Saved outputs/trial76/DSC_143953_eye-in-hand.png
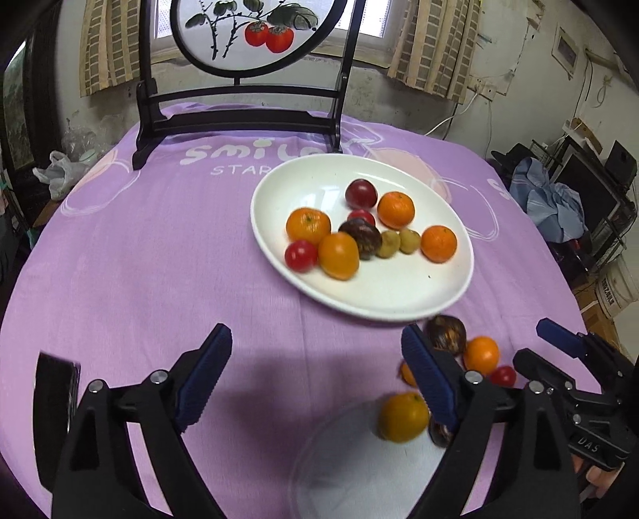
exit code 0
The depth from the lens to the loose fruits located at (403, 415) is 13.3cm.
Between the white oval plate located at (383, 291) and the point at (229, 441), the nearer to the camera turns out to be the point at (229, 441).
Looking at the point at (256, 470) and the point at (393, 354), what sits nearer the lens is the point at (256, 470).
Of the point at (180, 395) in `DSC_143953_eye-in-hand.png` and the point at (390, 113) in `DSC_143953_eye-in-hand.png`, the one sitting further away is the point at (390, 113) in `DSC_143953_eye-in-hand.png`.
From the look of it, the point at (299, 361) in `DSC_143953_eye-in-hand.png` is 17.9cm from the camera.
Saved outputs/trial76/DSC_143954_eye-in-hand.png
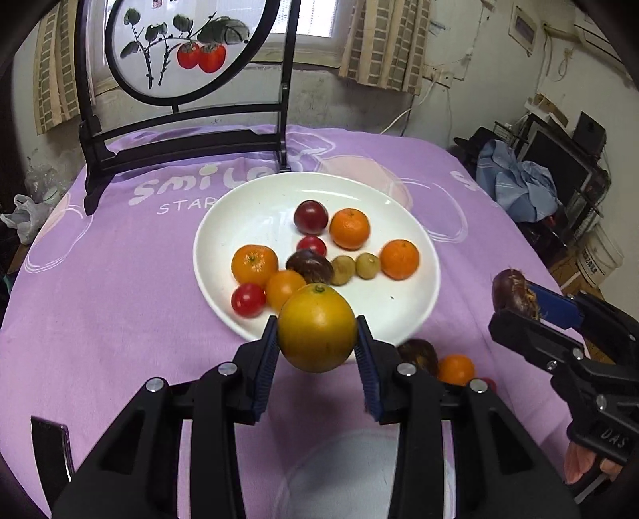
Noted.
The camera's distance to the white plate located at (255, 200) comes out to 29.0cm.
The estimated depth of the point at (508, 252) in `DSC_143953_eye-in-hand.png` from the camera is 29.6cm.
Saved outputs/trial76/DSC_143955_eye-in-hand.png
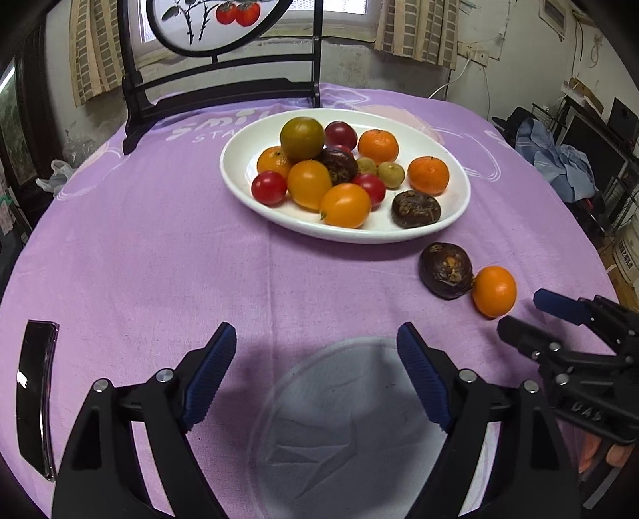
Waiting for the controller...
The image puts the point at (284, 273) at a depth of 17.1cm.
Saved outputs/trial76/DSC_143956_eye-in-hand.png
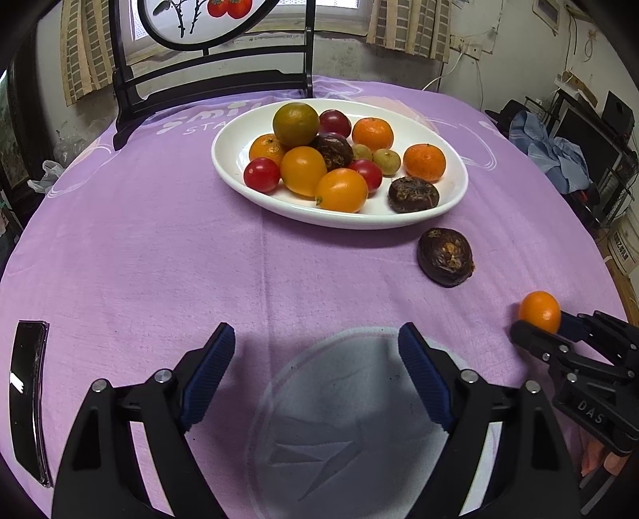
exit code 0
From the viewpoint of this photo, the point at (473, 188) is 23.0cm away.
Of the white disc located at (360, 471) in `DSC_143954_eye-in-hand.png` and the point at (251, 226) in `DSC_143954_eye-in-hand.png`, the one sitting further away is the point at (251, 226) in `DSC_143954_eye-in-hand.png`.
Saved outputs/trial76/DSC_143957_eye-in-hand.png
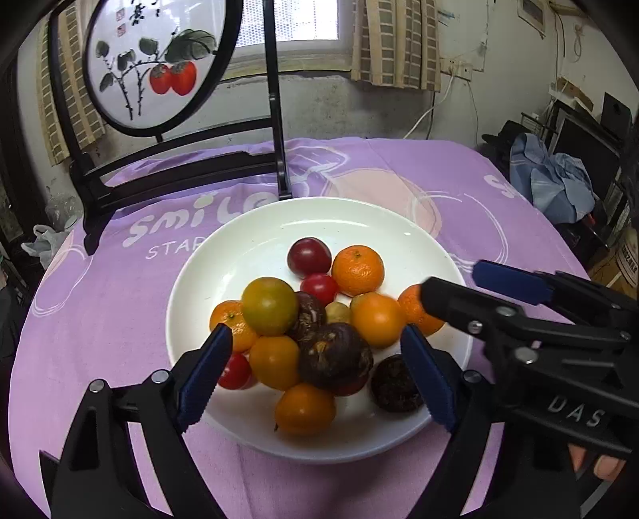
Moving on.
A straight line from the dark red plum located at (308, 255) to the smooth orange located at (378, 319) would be 8.4cm long.
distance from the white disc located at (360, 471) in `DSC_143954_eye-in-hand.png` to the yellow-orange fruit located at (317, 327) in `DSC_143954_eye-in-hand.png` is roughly 14.4cm
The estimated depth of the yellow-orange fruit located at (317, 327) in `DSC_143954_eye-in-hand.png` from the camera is 9.6cm.
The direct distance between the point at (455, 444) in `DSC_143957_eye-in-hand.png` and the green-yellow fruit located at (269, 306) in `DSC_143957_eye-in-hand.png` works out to 11.9cm.
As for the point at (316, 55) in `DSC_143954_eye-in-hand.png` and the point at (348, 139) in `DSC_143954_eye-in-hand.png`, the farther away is the point at (316, 55) in `DSC_143954_eye-in-hand.png`.
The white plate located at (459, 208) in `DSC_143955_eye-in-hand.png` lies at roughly 17.5cm from the camera.
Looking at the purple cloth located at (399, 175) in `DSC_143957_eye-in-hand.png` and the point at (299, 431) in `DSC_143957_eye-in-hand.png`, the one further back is the purple cloth located at (399, 175) in `DSC_143957_eye-in-hand.png`.
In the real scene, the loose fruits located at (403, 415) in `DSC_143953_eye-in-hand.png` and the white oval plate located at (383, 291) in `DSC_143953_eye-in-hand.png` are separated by 11.8cm, point to point.
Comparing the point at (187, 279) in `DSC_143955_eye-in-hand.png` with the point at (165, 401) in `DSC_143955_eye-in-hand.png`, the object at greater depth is the point at (187, 279) in `DSC_143955_eye-in-hand.png`.
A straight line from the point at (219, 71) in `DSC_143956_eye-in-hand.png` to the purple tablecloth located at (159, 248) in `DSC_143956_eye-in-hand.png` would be 97.1cm long.
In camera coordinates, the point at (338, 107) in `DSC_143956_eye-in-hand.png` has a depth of 28.8cm.
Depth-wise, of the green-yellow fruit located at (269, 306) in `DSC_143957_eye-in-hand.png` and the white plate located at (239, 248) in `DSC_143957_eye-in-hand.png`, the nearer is the green-yellow fruit.
